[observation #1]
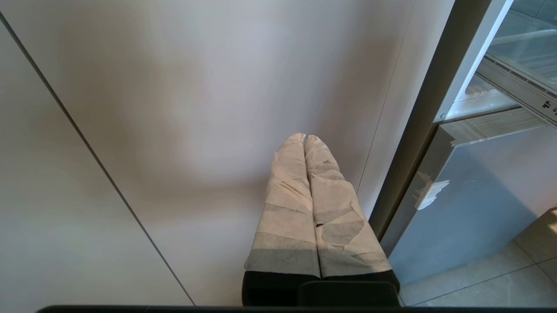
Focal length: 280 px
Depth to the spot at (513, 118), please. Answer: 53.7 centimetres
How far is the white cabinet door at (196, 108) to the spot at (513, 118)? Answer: 58.1 centimetres
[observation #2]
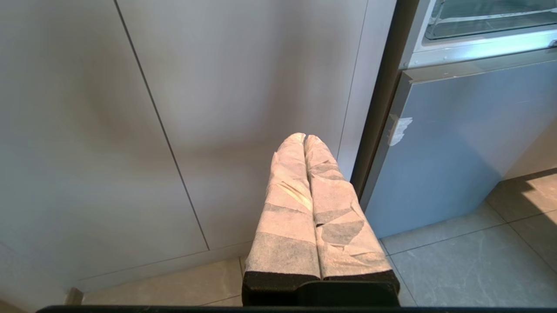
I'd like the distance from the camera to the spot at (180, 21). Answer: 49.5 centimetres
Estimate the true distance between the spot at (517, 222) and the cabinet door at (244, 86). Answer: 147.8 centimetres
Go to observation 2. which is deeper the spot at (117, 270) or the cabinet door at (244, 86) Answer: The spot at (117, 270)
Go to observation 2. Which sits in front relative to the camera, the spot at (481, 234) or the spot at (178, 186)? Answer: The spot at (178, 186)
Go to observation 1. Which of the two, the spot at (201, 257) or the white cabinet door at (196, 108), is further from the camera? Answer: The spot at (201, 257)
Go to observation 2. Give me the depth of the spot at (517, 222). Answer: 133.0 centimetres
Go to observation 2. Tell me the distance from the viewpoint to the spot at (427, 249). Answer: 123.4 centimetres
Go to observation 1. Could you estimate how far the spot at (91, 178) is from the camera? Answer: 41.8 centimetres
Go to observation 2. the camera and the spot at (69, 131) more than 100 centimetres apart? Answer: No
